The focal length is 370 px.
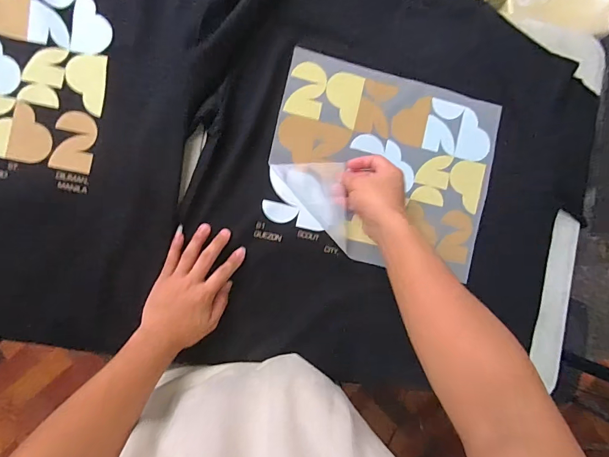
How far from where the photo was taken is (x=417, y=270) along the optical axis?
1.300 ft

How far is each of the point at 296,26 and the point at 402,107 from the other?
196 millimetres

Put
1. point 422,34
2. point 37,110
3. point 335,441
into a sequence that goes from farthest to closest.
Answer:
point 422,34 → point 37,110 → point 335,441

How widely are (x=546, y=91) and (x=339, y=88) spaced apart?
346mm

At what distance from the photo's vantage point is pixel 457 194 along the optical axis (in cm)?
57.0

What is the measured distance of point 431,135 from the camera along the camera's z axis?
0.566 meters

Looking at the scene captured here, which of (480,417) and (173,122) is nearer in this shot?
(480,417)

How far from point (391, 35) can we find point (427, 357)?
47.5cm

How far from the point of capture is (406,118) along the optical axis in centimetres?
56.0

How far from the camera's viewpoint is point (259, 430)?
31.7 centimetres

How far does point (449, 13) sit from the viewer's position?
1.864 feet

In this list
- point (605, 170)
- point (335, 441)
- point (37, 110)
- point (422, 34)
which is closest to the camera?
point (335, 441)

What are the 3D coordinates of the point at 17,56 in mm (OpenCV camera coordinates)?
(-386, -230, 492)

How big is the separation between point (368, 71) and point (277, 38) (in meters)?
0.141

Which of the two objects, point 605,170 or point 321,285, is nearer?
point 321,285

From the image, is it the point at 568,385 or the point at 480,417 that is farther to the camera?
the point at 568,385

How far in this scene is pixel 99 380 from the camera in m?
0.379

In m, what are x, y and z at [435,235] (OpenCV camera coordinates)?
(0.200, 0.011, 0.559)

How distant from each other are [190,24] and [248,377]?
0.470 meters

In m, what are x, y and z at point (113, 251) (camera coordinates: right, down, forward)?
(-0.261, 0.031, 0.499)

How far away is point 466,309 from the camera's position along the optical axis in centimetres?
35.8

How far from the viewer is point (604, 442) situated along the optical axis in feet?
4.753

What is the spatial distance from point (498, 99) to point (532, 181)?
147mm
